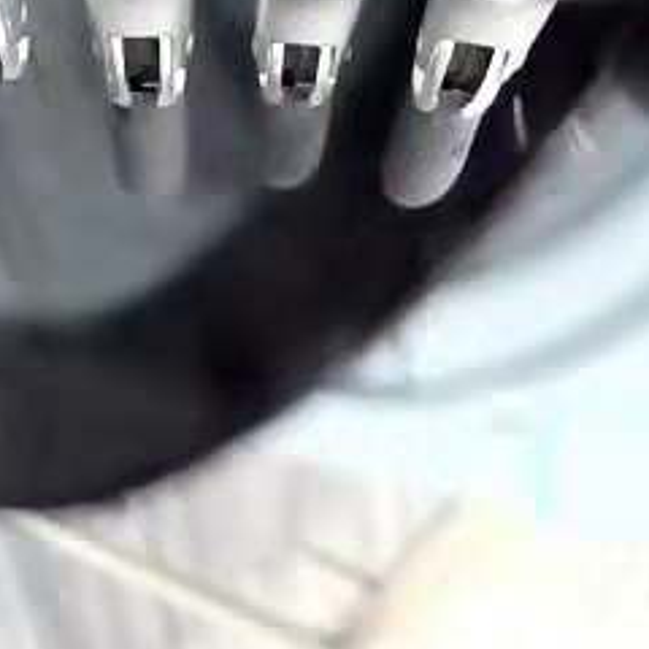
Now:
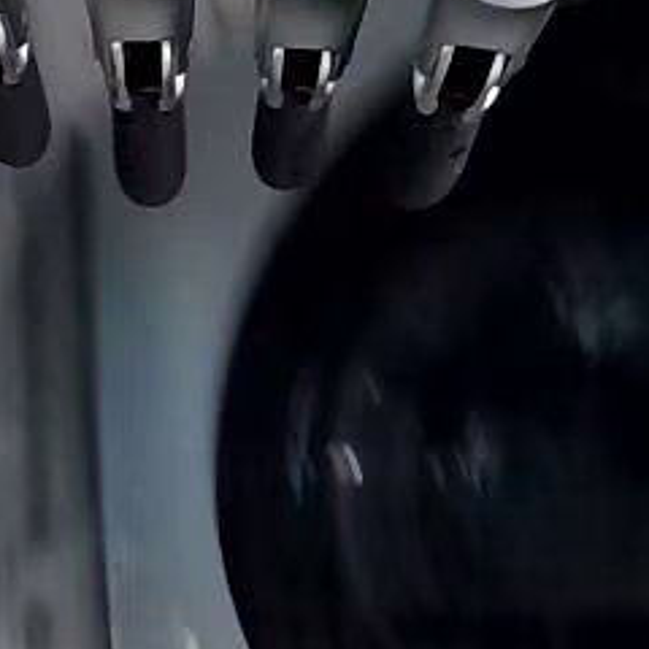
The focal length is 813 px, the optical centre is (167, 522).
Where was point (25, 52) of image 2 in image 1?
on the gripper
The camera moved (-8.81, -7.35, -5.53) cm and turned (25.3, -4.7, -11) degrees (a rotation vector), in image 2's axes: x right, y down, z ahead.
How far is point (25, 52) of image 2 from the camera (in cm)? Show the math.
Same point in image 1: it moves with the camera, so can't triangulate
Depth by eye ≈ 12.4 cm
